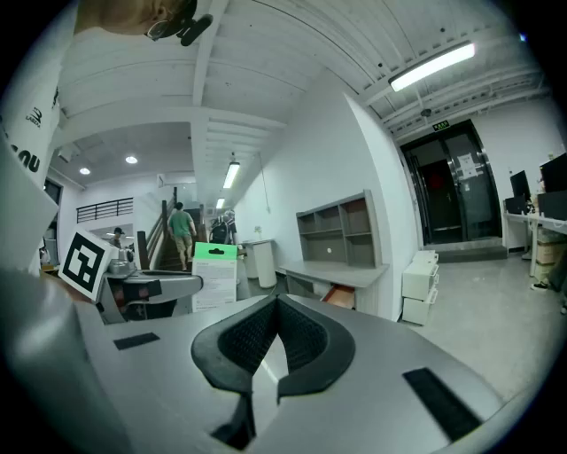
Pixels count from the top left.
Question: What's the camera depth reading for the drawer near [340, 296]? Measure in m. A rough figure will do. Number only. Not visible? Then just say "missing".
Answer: 0.8

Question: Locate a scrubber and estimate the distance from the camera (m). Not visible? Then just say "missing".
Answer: missing

